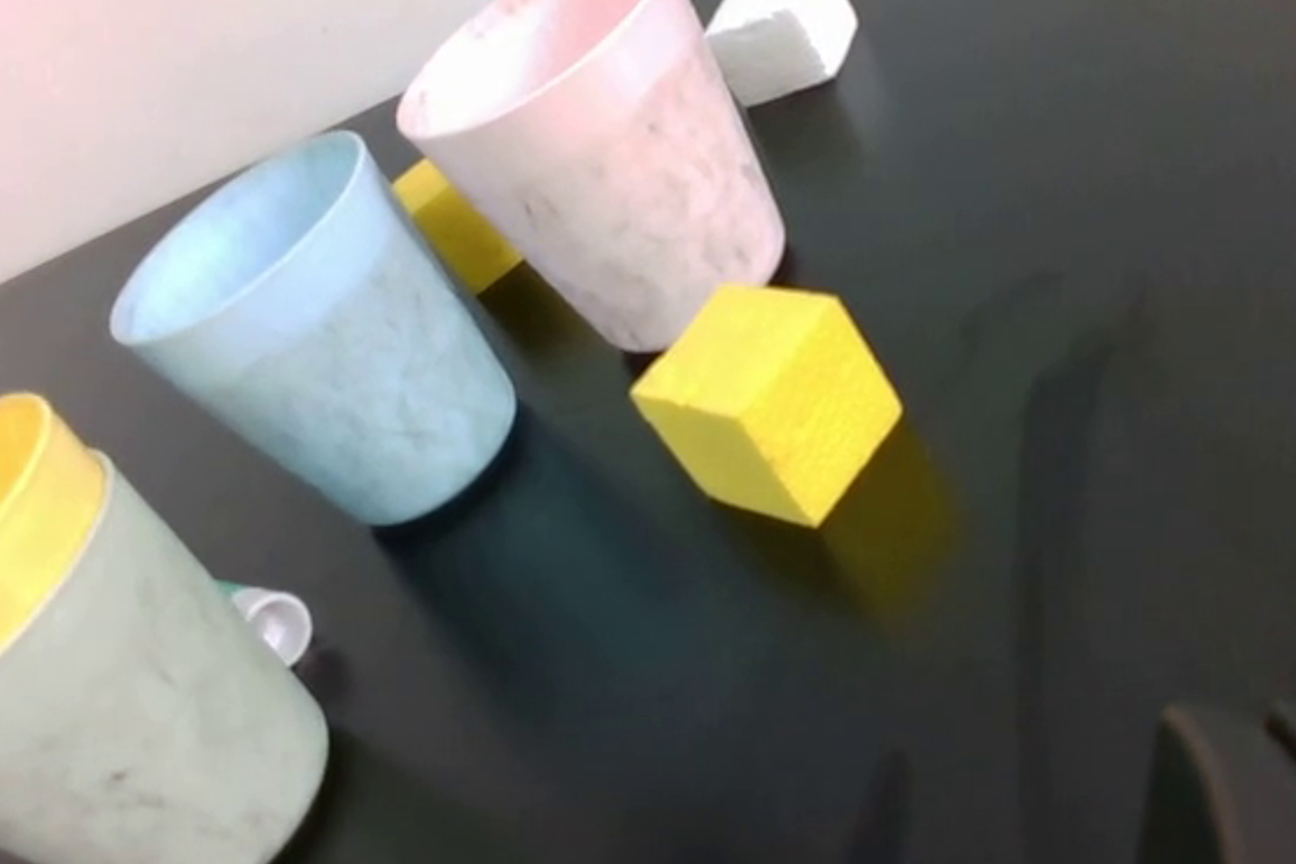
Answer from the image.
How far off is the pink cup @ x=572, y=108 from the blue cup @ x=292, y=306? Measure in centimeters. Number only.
6.4
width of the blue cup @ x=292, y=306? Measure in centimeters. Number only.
5.6
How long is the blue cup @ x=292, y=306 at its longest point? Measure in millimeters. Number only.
84
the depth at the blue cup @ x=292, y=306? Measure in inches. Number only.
10.4
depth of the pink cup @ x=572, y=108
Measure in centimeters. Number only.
26.0
